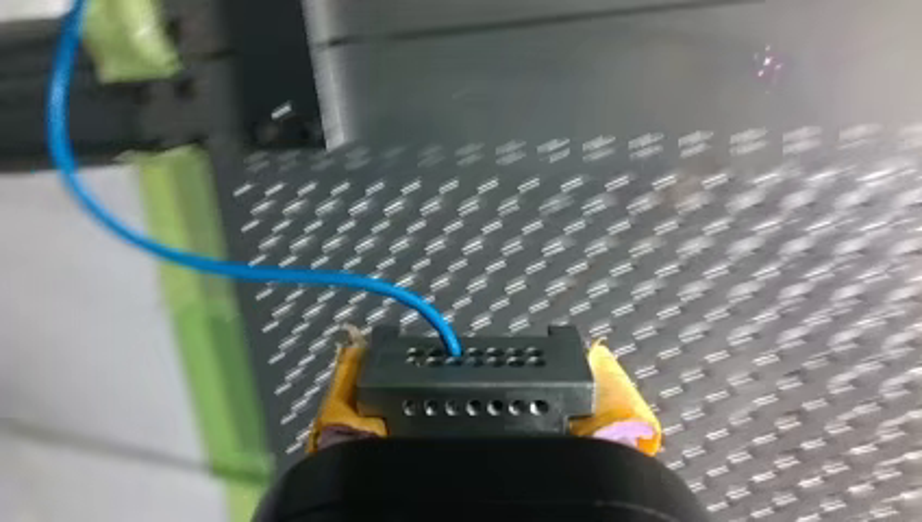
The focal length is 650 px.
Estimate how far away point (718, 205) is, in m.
0.278
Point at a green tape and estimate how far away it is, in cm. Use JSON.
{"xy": [127, 38], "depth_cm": 34.5}
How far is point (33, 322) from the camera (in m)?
0.452
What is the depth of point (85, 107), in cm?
37.7
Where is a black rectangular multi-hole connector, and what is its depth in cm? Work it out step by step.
Position in the image: (514, 388)
Edge pixels: (359, 381), (592, 381)
Apparent size = 592 - 359 = 233 px
Actual size ≈ 3.9 cm
Depth = focal length * actual size / apparent size = 650 * 3.9 / 233 = 10.9 cm
